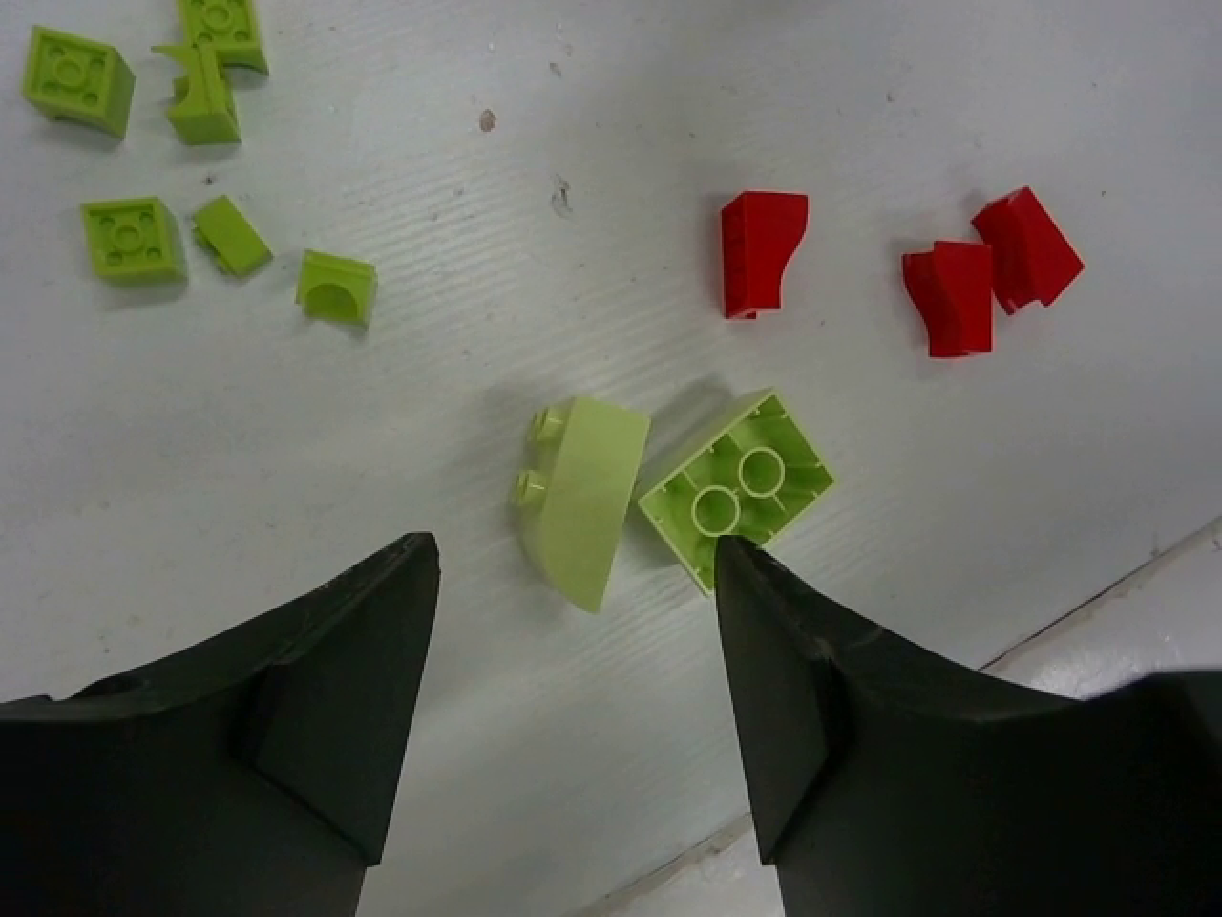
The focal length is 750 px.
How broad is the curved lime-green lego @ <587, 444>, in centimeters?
approx. 2.8 cm
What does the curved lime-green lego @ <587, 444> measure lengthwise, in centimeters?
approx. 4.3 cm
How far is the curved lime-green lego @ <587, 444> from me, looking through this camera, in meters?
approx. 0.172 m
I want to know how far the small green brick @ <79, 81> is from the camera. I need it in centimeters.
approx. 16.2 cm
